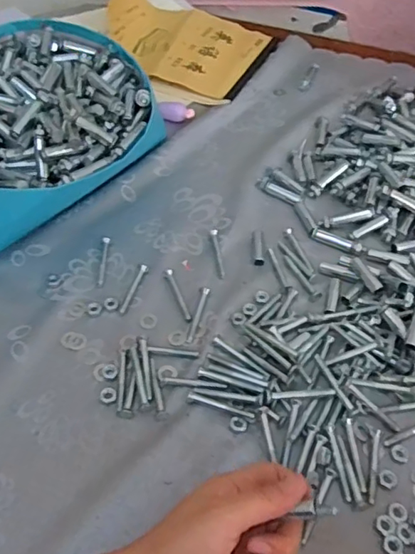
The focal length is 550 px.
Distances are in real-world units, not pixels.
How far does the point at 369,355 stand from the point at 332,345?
3.1 centimetres

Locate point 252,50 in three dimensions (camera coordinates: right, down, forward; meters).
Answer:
(0.061, -0.319, 0.769)

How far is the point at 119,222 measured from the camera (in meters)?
0.567

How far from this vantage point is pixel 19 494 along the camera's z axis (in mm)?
394

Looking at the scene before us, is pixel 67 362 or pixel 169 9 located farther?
pixel 169 9

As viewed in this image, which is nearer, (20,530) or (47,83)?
(20,530)

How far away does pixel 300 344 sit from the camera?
481mm

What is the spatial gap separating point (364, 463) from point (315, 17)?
663 mm

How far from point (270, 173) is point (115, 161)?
181mm

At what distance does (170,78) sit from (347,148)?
0.804 ft

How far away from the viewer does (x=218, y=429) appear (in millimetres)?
433

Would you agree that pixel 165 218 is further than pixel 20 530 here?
Yes

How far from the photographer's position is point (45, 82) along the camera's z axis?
1.907ft

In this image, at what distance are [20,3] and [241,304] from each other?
74.7cm

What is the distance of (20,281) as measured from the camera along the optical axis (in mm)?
513

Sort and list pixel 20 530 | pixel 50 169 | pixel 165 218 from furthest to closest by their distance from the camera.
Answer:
pixel 165 218 → pixel 50 169 → pixel 20 530

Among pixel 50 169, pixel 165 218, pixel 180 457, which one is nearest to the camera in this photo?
pixel 180 457

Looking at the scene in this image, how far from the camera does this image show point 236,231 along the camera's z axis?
56.4 cm

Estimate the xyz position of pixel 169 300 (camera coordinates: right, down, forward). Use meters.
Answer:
(-0.037, 0.021, 0.508)

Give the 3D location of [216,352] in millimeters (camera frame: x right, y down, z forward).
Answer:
(7, 65, 476)

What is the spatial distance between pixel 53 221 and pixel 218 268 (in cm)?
17.7

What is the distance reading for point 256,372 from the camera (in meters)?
0.460

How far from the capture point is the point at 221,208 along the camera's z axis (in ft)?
1.934
